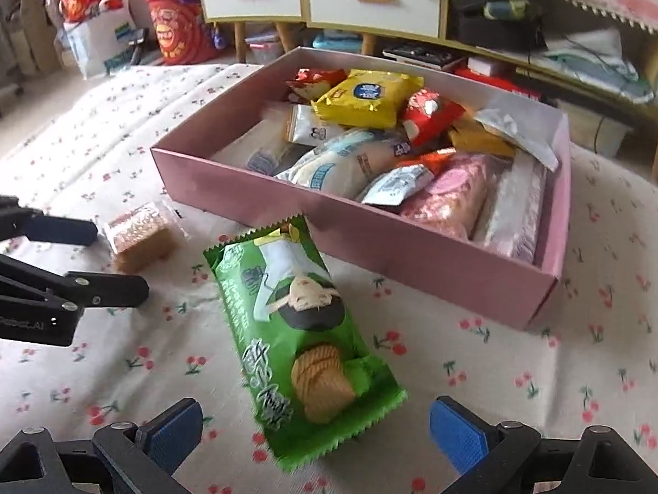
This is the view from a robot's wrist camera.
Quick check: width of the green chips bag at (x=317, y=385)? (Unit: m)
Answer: Roughly 0.05 m.
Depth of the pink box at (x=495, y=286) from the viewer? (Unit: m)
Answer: Roughly 0.18 m.
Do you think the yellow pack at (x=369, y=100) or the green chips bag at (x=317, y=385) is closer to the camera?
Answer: The green chips bag.
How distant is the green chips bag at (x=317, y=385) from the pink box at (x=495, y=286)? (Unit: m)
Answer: Roughly 0.10 m.
